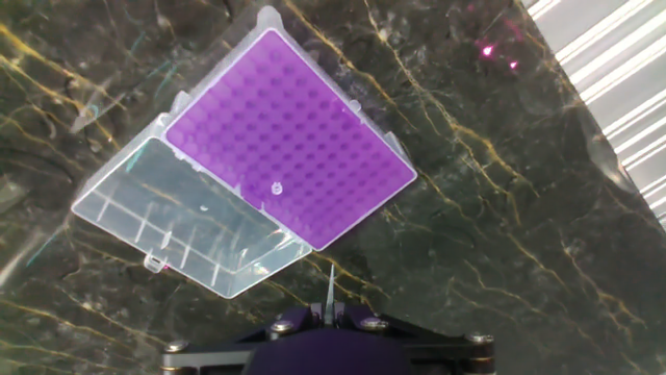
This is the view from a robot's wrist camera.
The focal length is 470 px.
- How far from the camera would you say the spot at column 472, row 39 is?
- 0.284 m
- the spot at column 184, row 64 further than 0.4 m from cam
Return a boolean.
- false
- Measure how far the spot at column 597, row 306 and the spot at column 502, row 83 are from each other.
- 0.280 m
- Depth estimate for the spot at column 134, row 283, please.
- 0.355 m
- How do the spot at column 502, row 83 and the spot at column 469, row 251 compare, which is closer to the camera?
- the spot at column 502, row 83
